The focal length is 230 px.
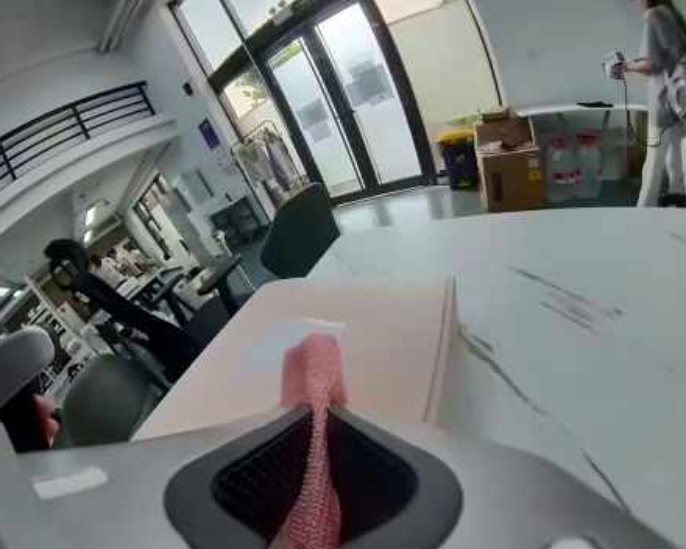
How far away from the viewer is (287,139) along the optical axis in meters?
2.996

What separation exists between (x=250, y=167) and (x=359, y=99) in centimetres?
175.2

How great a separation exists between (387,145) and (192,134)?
9.971 ft

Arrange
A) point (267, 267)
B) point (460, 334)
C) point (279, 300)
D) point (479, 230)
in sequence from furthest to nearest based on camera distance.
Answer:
point (267, 267), point (479, 230), point (279, 300), point (460, 334)

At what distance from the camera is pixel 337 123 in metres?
2.669

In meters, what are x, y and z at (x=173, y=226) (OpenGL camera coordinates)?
(-3.571, 1.070, -4.315)

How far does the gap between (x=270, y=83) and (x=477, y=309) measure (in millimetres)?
3575

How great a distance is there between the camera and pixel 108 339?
1.597 m

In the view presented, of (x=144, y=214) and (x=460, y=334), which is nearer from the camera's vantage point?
(x=460, y=334)

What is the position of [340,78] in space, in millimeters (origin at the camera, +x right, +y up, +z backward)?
(10, 2255, -2325)

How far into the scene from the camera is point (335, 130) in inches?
107.65

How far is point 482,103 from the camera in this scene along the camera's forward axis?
1.969m

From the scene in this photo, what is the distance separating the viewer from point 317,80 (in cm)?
239.8

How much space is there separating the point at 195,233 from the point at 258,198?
1501 millimetres

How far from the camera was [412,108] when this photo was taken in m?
2.279

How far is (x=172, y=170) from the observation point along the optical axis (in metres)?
3.721

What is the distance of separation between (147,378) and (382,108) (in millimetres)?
3095

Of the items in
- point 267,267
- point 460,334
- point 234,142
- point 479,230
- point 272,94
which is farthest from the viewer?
point 234,142

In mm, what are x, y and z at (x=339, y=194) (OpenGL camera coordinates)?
(-47, 1141, -3291)

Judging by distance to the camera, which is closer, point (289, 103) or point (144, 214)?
point (289, 103)

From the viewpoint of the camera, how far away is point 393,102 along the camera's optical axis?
2.317 m

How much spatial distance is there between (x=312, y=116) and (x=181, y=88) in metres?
2.190
